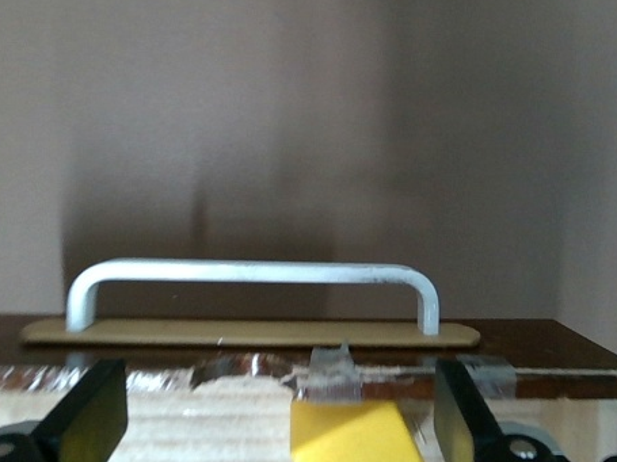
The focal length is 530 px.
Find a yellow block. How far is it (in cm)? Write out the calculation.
Pixel: (351, 447)
Edge pixels: (290, 447), (415, 447)
Span in pixels = 415 − 290 = 125 px
Physical span ≈ 5.5 cm
Depth = focal length × physical span ÷ span in pixels = 530 × 5.5 ÷ 125 = 23.3 cm
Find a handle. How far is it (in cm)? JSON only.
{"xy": [115, 270], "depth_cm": 24.5}
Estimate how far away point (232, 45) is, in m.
0.360
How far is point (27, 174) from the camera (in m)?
0.363
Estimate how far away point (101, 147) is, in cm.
36.3
